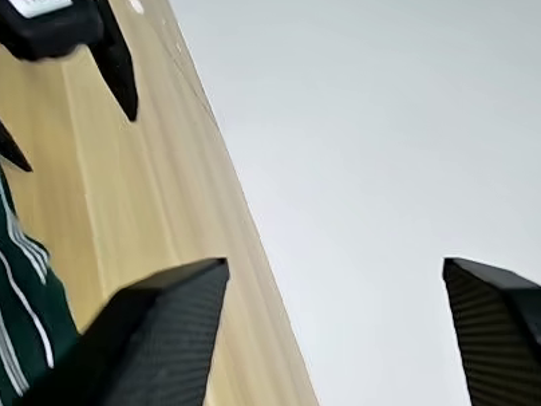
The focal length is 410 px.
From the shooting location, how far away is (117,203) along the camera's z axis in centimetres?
37.7

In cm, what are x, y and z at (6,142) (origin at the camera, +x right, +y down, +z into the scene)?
(-17.1, -3.8, 27.8)

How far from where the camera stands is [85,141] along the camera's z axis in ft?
1.25

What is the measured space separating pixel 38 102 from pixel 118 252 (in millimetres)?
140

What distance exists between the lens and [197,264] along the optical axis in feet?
0.32

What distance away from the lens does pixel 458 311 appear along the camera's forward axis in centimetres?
8.6

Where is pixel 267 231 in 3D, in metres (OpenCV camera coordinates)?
(-0.005, 0.048, 0.683)

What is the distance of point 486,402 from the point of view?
7.2 cm

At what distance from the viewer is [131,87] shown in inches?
11.03

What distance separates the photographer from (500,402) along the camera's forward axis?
6.7 centimetres

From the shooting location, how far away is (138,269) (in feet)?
1.17

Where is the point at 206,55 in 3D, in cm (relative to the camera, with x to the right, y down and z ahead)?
(-11.7, -27.3, 79.3)

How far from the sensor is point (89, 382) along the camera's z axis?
5.8cm

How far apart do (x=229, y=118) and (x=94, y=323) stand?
27.76 inches

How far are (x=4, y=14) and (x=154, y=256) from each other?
9.29 inches
